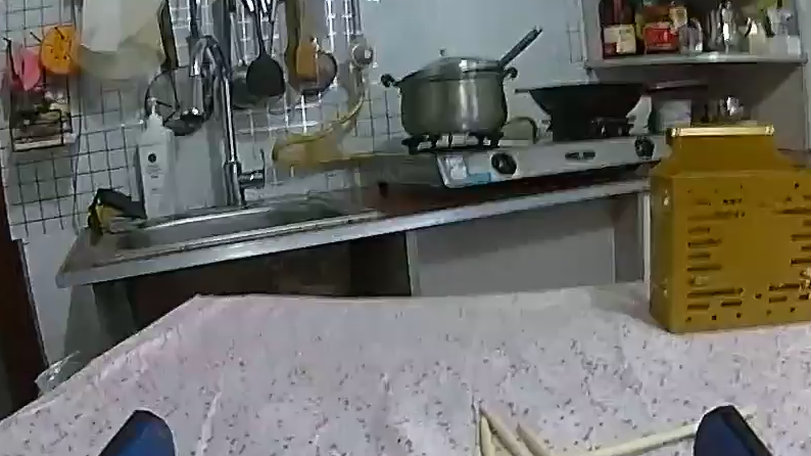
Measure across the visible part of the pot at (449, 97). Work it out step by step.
Actual size ≈ 18.0 cm
Edges: (462, 58), (485, 135)
Size in pixels = √((485 - 462)² + (135 - 58)²) = 80 px
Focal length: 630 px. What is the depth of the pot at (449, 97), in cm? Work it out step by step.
Depth = focal length · actual size / size in pixels = 630 · 18.0 / 80 = 141.8 cm
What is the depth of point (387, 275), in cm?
120.5
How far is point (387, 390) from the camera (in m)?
0.425
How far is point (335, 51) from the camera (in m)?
1.591
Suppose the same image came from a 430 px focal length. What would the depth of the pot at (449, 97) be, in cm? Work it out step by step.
Depth = focal length · actual size / size in pixels = 430 · 18.0 / 80 = 96.8 cm
